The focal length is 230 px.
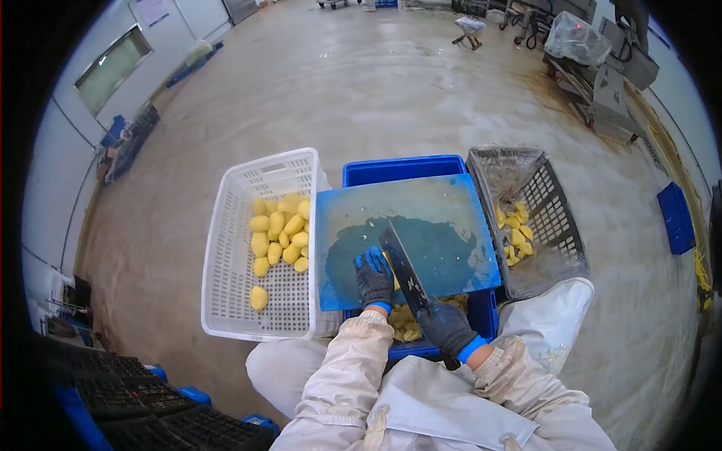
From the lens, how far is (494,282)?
1.733 ft

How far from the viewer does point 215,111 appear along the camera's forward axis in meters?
1.46

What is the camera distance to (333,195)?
0.66 meters

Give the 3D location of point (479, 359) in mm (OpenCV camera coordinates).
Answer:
(160, 188, 297)

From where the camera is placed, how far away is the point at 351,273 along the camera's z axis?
0.57 meters

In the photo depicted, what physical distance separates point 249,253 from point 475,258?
0.85 m

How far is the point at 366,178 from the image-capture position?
0.72m

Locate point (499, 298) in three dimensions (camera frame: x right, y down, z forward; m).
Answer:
(0.433, 0.212, 0.711)

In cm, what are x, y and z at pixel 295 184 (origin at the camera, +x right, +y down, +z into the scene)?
(-32.7, -21.3, 87.7)

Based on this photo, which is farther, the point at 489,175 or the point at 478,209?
the point at 489,175

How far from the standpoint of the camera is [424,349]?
1.711 ft

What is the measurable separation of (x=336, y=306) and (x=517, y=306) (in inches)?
17.23

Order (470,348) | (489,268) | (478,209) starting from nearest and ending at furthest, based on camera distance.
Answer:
1. (470,348)
2. (489,268)
3. (478,209)

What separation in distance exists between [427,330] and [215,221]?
738 mm

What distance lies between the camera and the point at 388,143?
44.00 inches

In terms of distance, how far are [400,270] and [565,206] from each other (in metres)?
0.66

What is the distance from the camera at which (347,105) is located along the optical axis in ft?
4.20

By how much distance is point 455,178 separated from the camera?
65.1cm

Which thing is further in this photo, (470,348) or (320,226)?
(320,226)

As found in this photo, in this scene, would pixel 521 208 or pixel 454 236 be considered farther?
pixel 521 208

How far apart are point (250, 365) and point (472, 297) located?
26.30 inches

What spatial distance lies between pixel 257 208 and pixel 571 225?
1.22 m

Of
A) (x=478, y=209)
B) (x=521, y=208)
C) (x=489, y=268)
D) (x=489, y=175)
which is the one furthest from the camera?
(x=521, y=208)
